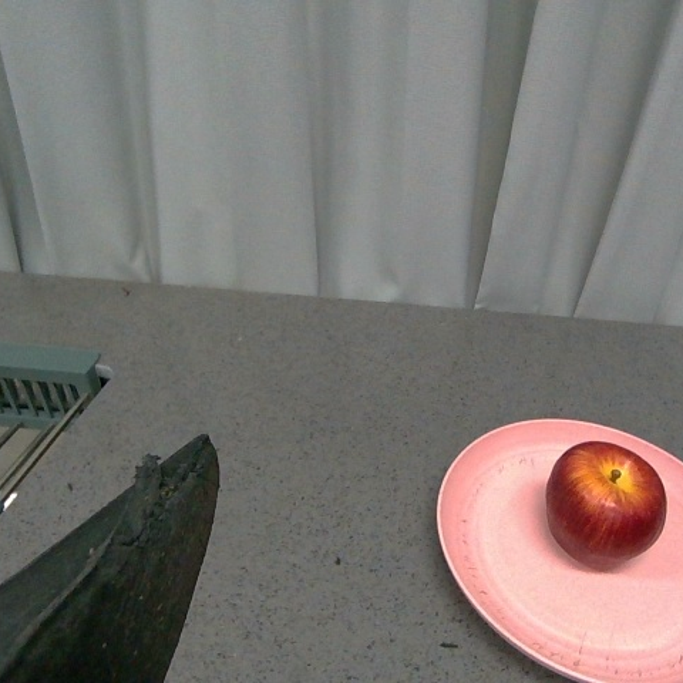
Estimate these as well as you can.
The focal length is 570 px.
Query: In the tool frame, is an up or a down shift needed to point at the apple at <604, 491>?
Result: Down
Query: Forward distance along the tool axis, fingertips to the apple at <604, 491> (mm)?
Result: 199mm
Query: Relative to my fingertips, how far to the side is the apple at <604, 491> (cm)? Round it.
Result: Right: 13cm
